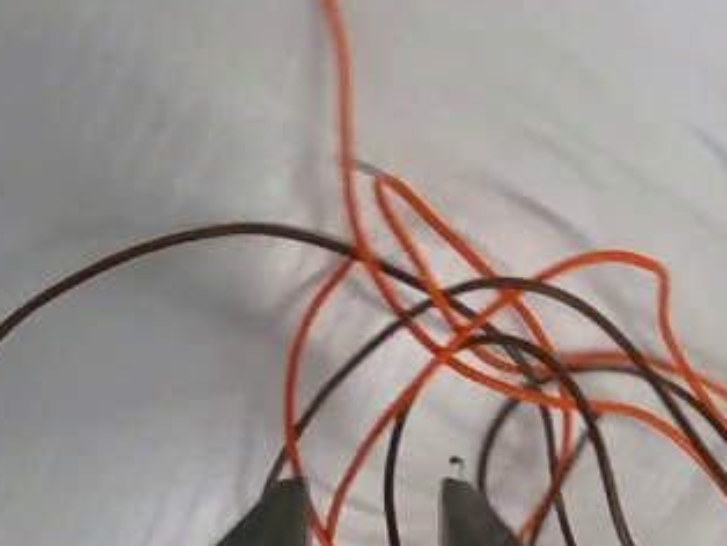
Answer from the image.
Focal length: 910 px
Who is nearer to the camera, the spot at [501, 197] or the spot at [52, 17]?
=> spot at [52, 17]
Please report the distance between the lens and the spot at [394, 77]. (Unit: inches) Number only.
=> 6.7
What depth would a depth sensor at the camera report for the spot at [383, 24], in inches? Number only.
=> 6.6
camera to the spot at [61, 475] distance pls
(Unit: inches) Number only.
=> 6.5
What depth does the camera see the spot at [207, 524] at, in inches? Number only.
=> 6.9
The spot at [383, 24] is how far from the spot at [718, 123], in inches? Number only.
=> 2.9
